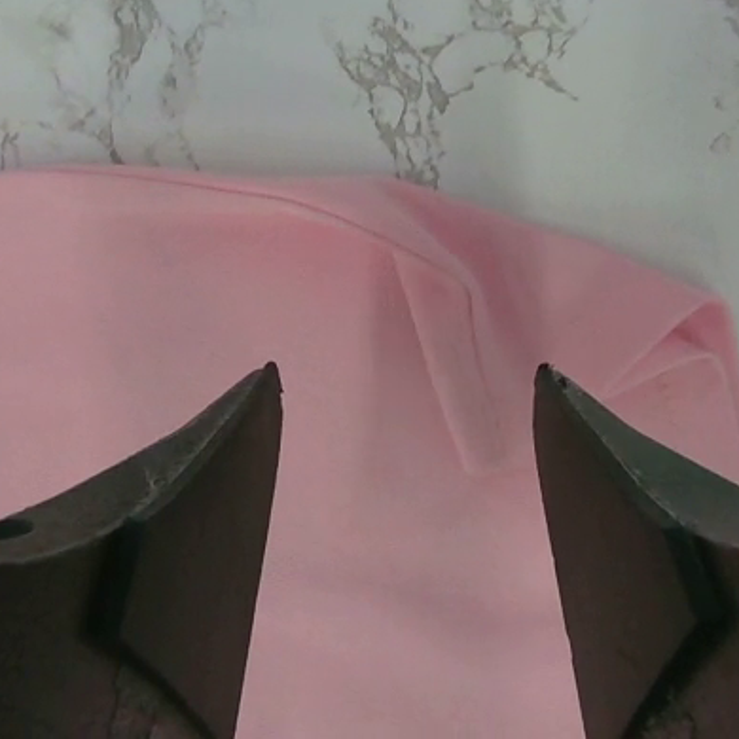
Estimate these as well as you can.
> What is the depth gap between the gripper fingertips and the cloth seen at (x=21, y=326), along the approach direction only? Roughly is fine.
Estimated 2 inches.
> How far left or right of the fingertips is the cloth seen at (x=21, y=326)? Roughly is fine.
From here, 4 inches left.
